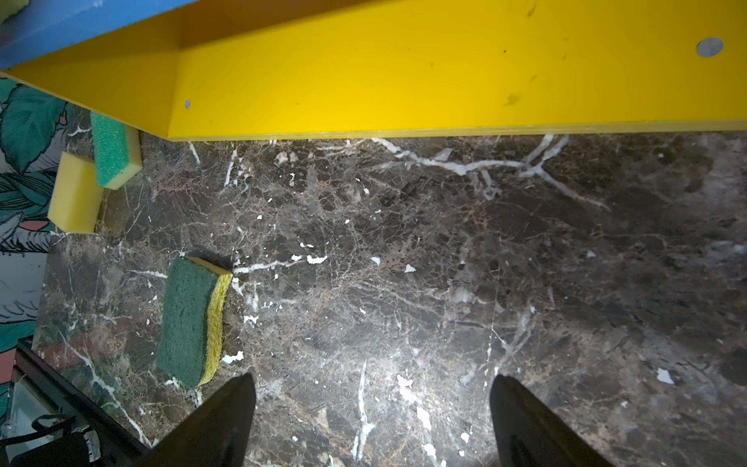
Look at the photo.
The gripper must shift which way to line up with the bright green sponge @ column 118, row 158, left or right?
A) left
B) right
A
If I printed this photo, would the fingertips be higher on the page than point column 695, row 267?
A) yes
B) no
B
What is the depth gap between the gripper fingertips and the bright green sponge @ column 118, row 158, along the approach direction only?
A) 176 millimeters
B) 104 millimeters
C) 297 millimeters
C
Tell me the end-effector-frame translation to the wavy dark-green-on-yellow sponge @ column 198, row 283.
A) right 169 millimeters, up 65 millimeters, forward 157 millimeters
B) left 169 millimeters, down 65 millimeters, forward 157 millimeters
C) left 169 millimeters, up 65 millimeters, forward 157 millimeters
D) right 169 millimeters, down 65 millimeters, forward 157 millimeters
B
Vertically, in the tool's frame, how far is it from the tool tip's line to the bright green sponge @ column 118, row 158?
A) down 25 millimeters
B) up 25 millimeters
B
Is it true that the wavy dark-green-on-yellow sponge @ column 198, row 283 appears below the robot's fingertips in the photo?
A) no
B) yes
A
